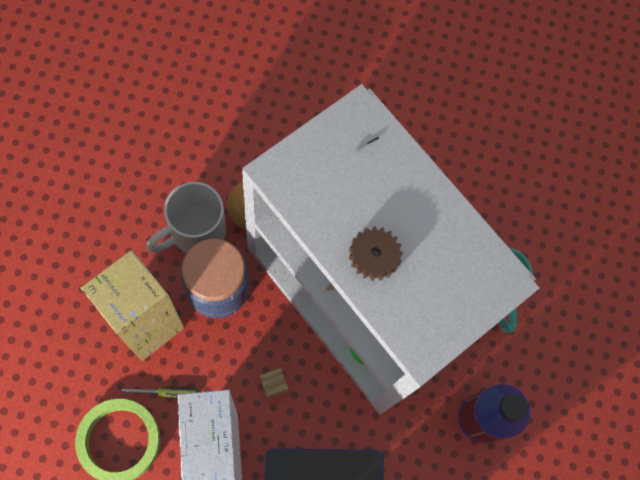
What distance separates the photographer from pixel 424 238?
2.767 ft

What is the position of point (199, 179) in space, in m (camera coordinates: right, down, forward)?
(-0.164, -0.082, 1.155)

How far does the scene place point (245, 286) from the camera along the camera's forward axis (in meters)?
1.04

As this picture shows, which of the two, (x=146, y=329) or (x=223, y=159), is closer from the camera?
(x=146, y=329)

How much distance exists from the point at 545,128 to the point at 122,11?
0.63 metres

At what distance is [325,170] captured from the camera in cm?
85.8

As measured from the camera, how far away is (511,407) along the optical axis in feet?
3.09

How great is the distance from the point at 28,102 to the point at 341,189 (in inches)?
21.60

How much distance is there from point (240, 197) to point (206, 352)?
0.20 metres

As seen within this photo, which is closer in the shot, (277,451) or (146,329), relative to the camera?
(146,329)

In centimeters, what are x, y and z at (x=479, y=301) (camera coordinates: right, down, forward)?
(15.6, 6.0, 82.8)

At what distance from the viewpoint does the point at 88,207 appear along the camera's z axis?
3.719 ft

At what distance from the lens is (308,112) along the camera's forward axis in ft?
3.92

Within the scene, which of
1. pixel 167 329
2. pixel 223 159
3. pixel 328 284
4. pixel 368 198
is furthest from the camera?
pixel 223 159

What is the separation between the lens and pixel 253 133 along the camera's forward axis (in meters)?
1.18

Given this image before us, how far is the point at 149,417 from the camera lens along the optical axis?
3.402 ft

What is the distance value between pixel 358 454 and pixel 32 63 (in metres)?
0.70

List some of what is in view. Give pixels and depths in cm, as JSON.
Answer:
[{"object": "mug", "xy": [190, 217], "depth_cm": 113.4}]
